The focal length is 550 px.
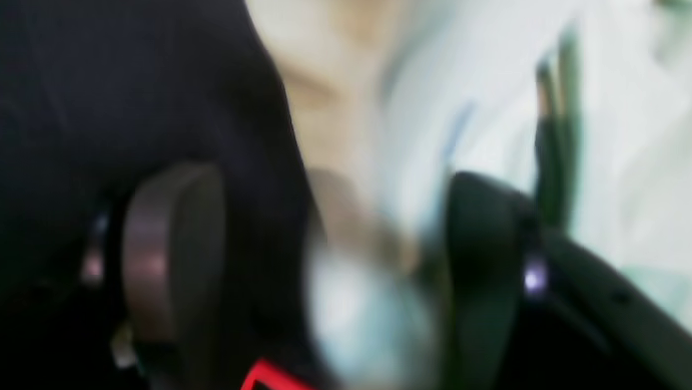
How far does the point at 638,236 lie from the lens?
14.9cm

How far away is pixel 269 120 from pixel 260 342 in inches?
3.89

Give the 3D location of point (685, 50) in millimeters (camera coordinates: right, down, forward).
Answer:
(89, -37, 150)

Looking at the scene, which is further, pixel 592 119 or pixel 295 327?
pixel 295 327

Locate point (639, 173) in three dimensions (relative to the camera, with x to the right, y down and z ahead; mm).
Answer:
(80, -5, 155)

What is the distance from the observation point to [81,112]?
0.228m

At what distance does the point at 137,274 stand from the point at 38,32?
183 mm

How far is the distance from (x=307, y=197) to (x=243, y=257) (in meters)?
0.042

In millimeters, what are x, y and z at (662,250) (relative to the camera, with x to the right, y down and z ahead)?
(83, 15, 146)

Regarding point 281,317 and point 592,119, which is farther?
point 281,317

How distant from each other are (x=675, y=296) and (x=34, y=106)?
9.68 inches

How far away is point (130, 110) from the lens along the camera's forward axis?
0.723 ft

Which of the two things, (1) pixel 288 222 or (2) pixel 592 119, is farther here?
(1) pixel 288 222

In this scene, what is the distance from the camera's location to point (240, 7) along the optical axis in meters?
0.192

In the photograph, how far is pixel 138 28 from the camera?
20.7 cm

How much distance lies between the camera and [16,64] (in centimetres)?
23.1

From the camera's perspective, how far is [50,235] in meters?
0.260

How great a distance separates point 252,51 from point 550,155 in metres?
0.105

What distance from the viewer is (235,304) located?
0.235 meters

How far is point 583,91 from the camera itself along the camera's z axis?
0.502 ft

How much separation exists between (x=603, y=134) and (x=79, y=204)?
0.213 meters
